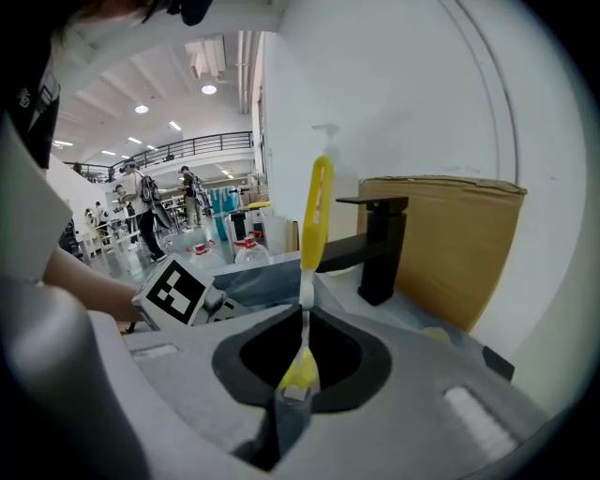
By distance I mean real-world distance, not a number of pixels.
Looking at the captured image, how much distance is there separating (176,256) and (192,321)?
0.074 m

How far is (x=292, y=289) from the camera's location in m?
0.417

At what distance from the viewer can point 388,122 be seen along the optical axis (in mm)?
233

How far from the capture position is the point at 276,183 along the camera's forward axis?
1.682 meters

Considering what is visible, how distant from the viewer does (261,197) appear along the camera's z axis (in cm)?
254.6

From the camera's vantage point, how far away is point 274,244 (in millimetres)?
1208

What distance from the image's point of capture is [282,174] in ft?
4.285

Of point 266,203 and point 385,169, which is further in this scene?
point 266,203

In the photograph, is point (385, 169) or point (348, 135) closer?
point (385, 169)

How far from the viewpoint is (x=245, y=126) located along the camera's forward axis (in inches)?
164.00

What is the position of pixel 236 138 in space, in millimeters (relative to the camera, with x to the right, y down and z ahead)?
(-2406, -3642, 4273)

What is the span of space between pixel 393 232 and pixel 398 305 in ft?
0.433

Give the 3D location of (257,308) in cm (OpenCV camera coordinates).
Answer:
(-13.2, 21.0, 37.8)

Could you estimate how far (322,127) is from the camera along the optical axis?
0.237 meters

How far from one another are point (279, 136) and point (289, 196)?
2.160 feet

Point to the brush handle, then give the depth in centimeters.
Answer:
(316, 215), 10.0 centimeters

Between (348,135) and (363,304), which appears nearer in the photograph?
(363,304)

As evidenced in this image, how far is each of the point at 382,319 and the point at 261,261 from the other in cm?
32.5
